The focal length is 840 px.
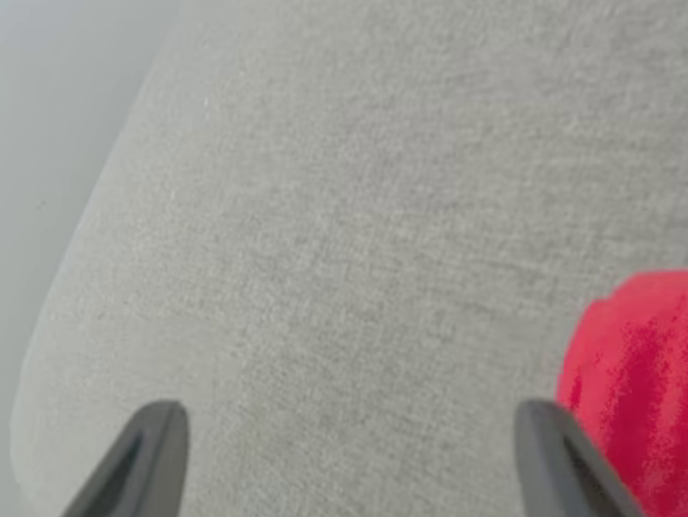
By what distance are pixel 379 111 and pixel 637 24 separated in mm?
100

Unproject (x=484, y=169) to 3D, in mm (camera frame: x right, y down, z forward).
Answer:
(40, -25, 245)

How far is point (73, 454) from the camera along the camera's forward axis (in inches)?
15.61

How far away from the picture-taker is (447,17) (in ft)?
0.971

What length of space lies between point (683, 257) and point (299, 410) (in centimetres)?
13.3

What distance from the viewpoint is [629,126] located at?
0.212m

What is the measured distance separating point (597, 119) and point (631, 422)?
0.114m

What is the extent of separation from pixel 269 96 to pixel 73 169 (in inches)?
24.56

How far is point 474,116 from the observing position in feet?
0.853

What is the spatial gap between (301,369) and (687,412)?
169 mm

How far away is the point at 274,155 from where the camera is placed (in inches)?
13.81

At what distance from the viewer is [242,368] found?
30.5 centimetres

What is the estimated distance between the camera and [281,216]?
325 mm

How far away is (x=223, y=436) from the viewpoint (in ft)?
0.989

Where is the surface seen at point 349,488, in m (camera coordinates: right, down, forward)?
(0.001, 0.067, 0.237)

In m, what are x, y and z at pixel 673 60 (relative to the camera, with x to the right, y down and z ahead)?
(0.080, -0.048, 0.211)

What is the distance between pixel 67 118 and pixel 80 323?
0.577 m

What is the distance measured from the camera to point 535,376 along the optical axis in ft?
0.653
